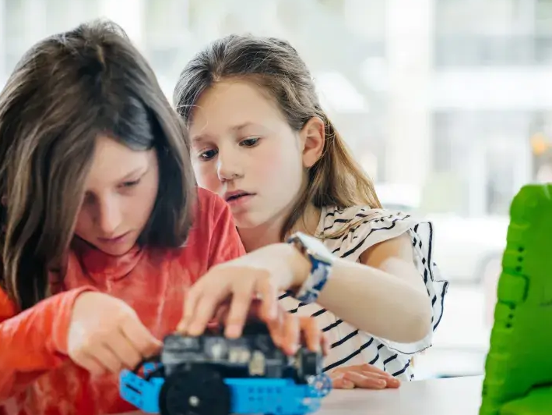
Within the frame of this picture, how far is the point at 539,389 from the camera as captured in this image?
1024 millimetres

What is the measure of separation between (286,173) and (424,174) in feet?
6.58

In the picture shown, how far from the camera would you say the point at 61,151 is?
954 mm

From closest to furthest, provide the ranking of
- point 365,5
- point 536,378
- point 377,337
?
point 536,378 < point 377,337 < point 365,5

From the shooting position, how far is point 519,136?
3.25m

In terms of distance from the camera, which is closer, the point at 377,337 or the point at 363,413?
the point at 363,413

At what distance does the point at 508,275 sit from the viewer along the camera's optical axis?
3.23 feet

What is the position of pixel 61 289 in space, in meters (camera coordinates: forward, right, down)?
(1.00, -0.25, 0.10)

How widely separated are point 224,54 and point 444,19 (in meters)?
2.09

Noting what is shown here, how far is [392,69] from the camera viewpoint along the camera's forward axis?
3275 mm

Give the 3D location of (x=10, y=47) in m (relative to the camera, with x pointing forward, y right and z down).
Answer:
(3.35, -1.04, -0.63)

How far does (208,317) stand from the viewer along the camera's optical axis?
0.88 metres

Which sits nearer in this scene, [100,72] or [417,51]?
[100,72]

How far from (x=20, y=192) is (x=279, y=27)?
239 cm

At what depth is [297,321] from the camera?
2.94 feet

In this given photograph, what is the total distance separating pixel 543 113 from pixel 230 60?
220cm

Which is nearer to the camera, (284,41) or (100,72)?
(100,72)

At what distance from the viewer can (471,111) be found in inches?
128

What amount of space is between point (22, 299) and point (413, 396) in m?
0.50

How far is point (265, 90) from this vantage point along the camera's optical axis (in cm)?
131

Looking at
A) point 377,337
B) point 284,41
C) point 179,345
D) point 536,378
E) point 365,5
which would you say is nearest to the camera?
point 179,345

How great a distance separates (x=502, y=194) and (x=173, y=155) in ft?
7.87

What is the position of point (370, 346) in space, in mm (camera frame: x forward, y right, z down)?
(1381, 153, 223)
